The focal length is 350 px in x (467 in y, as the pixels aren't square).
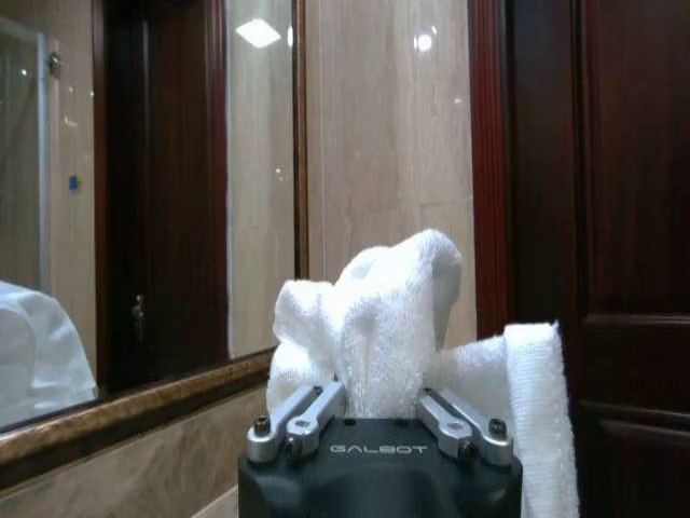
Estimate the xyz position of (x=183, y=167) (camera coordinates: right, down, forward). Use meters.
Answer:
(-0.623, -0.265, 1.311)

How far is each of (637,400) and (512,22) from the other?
25.01 inches

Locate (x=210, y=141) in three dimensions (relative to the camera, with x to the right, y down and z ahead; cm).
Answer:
(-45.3, -29.2, 113.7)

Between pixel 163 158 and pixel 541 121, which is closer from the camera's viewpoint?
pixel 541 121

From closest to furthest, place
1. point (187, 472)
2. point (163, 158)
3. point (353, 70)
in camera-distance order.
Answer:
point (187, 472), point (353, 70), point (163, 158)

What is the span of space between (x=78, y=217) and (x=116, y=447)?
137.8cm

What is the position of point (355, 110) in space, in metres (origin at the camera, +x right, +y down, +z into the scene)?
(0.012, -0.288, 0.892)

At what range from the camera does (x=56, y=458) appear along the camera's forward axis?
0.405m

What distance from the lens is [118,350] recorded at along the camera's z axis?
54.56 inches

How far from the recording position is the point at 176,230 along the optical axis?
1.327 metres

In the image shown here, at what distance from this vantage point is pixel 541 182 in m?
0.762

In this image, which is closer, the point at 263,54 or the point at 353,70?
the point at 353,70

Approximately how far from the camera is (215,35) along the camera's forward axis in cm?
109.3

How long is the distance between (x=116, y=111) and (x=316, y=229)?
3.435 feet

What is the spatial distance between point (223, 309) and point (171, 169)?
0.556 metres

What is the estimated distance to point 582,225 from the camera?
727 millimetres

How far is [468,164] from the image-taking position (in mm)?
756

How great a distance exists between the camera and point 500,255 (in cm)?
69.3

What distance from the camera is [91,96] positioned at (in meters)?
1.452

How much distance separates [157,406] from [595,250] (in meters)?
0.826

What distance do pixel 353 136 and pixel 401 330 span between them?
76.1 cm

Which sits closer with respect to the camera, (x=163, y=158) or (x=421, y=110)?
(x=421, y=110)

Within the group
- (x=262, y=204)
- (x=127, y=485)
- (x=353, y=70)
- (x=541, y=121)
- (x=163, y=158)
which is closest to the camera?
(x=127, y=485)
